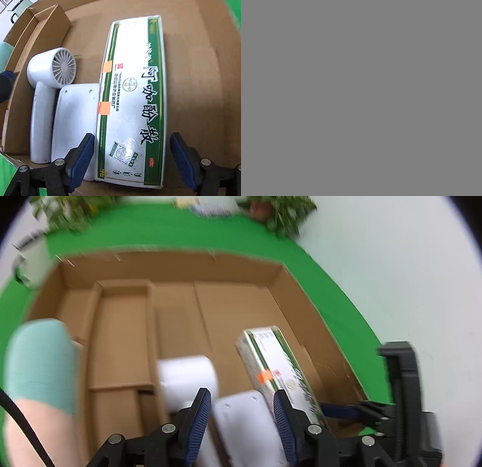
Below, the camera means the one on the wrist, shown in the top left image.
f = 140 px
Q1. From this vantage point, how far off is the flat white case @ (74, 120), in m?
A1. 0.13 m

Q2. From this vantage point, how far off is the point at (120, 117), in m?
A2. 0.12 m

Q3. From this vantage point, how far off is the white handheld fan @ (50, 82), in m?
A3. 0.14 m

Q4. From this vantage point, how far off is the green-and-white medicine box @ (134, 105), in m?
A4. 0.12 m

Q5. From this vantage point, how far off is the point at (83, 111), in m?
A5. 0.13 m

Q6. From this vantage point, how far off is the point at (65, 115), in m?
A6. 0.14 m

